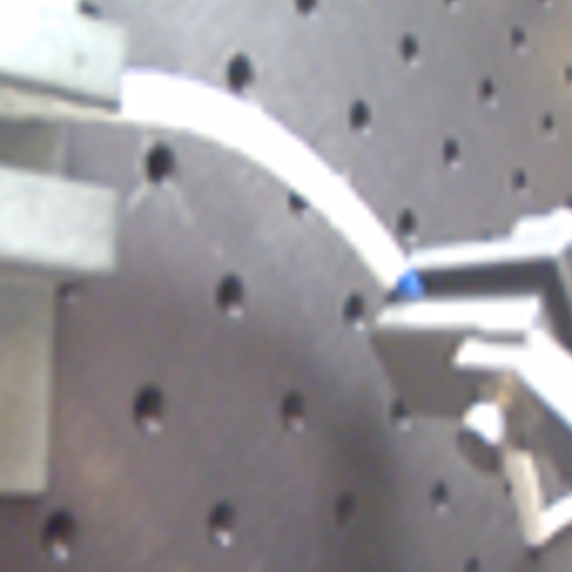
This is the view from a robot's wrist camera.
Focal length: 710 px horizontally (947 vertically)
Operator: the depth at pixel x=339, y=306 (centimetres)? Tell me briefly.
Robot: Maybe 16.0cm.
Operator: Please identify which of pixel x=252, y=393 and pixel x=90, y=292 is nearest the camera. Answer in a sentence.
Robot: Pixel x=90, y=292 is nearer the lens.
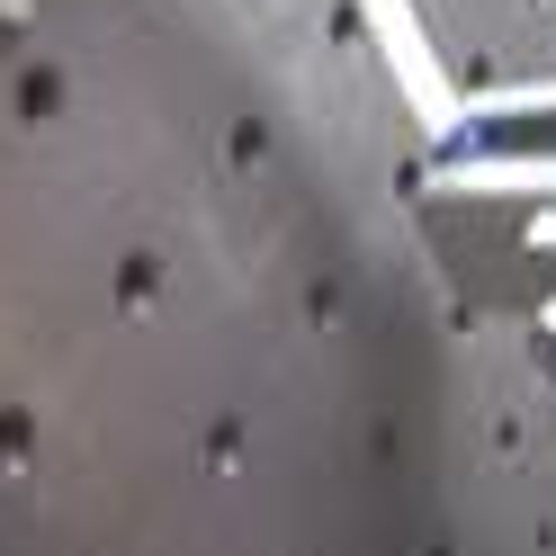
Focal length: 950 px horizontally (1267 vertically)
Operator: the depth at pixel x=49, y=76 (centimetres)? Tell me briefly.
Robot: Maybe 12.4cm.
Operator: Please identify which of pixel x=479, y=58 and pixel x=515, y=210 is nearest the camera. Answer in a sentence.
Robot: Pixel x=515, y=210 is nearer the lens.
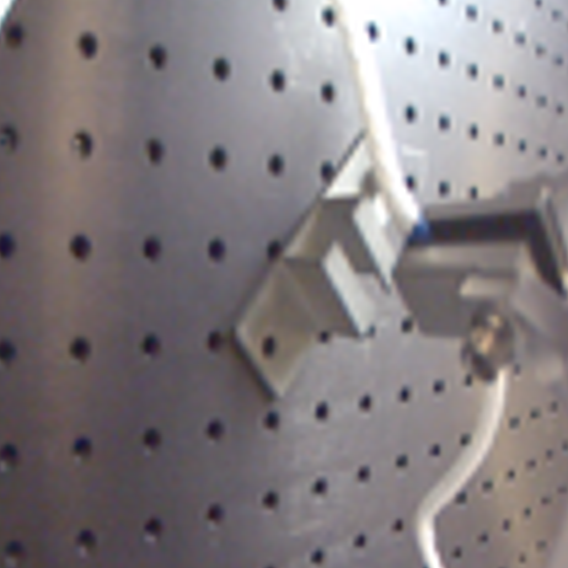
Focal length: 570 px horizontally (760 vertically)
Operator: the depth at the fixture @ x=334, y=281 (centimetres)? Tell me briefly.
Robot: Maybe 19.1cm.
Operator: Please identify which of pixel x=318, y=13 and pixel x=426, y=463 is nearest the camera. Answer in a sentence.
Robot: Pixel x=318, y=13 is nearer the lens.
